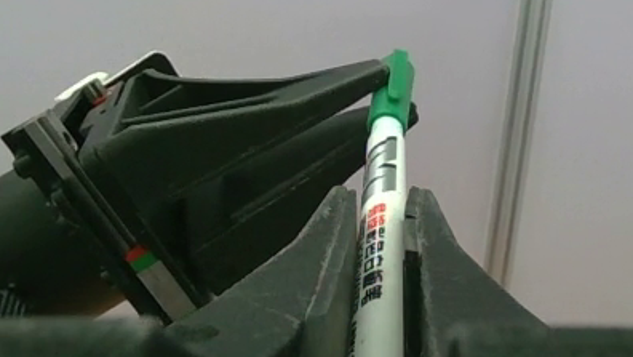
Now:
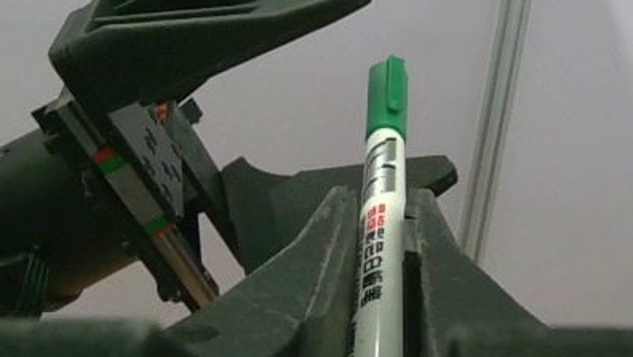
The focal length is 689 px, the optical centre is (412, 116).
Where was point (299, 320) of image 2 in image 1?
on the gripper
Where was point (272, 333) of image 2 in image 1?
on the gripper
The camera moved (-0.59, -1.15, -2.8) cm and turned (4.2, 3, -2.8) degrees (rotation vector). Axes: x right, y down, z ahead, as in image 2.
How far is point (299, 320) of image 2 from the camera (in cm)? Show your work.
Same point in image 1: it moves with the camera, so can't triangulate
Estimated depth ≈ 7.8 cm
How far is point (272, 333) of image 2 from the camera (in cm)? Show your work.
Same point in image 1: it moves with the camera, so can't triangulate
Estimated depth ≈ 7.3 cm
